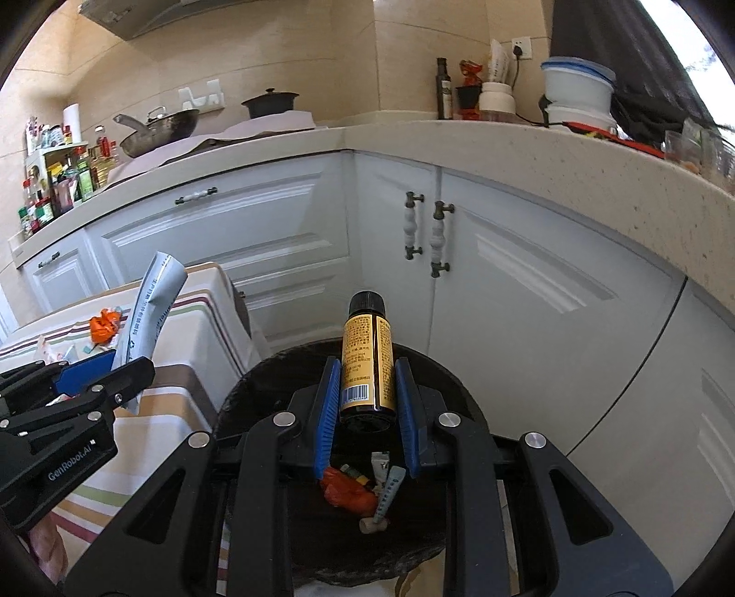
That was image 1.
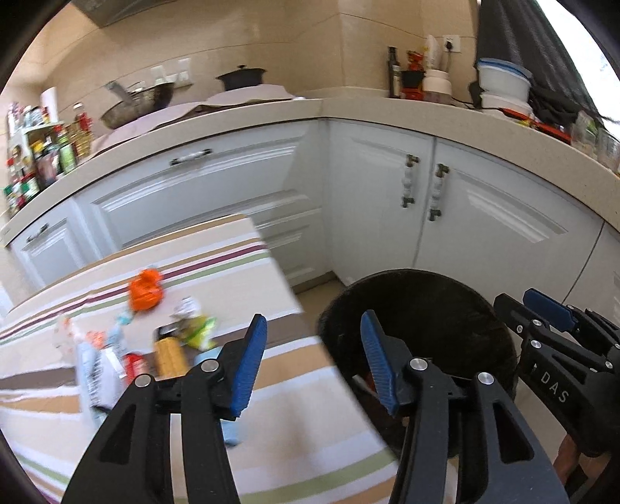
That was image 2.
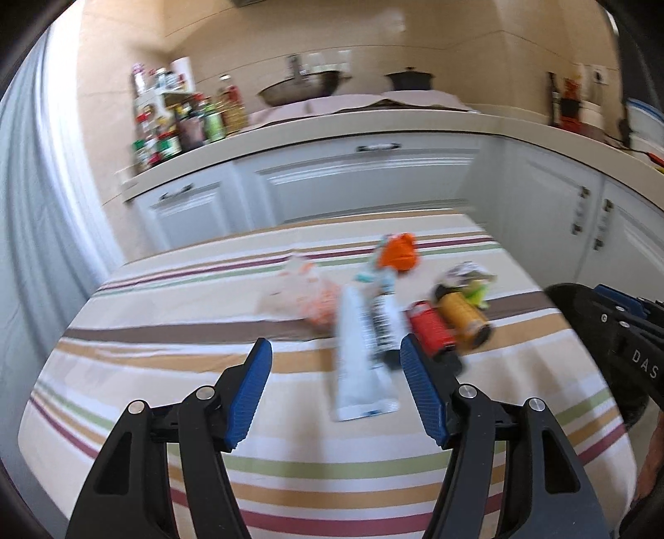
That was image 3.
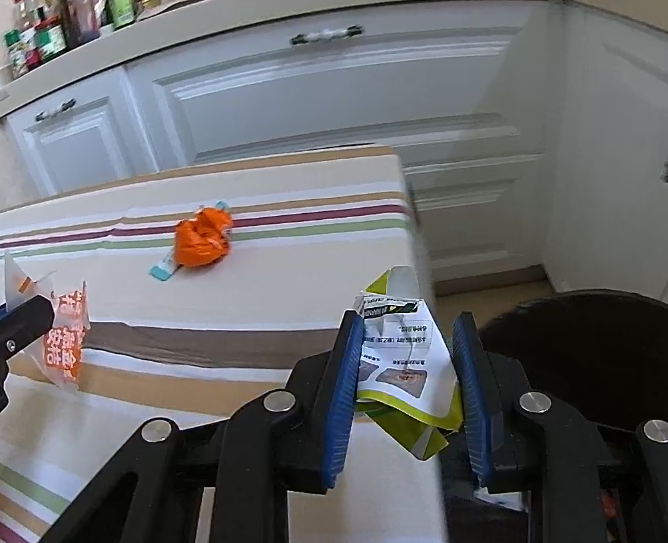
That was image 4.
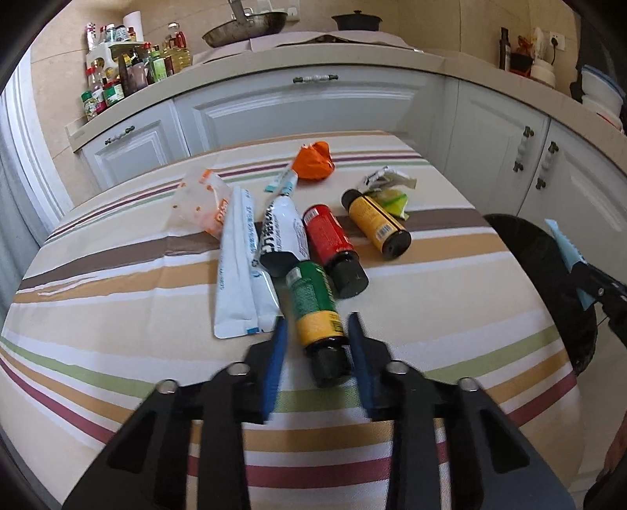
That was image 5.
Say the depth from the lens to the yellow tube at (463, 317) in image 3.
18.9 centimetres
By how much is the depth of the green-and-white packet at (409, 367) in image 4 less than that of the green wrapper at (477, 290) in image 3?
12.4 centimetres
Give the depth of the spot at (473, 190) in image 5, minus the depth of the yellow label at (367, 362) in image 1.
46.6 centimetres
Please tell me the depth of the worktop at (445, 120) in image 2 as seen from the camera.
30.0 centimetres
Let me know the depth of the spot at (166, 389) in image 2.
6.5 centimetres
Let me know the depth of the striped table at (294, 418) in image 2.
13.5 centimetres
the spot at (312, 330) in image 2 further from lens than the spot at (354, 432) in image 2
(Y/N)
Y
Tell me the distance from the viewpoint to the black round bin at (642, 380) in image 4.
28.6 centimetres
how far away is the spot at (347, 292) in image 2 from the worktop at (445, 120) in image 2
32.7 centimetres
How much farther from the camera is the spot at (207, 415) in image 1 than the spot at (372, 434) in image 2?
10.6 centimetres
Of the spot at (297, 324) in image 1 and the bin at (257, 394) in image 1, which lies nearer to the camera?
The bin at (257, 394) in image 1
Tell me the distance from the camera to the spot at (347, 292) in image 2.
31.6 centimetres
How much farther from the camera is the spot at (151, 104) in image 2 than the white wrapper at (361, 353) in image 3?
34.8 centimetres
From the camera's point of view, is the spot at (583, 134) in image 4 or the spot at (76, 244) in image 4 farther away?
The spot at (583, 134) in image 4
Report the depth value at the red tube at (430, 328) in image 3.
18.7 centimetres
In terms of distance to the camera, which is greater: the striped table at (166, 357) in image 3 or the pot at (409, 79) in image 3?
The pot
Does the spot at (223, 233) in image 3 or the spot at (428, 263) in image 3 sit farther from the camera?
The spot at (223, 233) in image 3
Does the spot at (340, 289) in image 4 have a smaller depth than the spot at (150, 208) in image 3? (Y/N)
Y
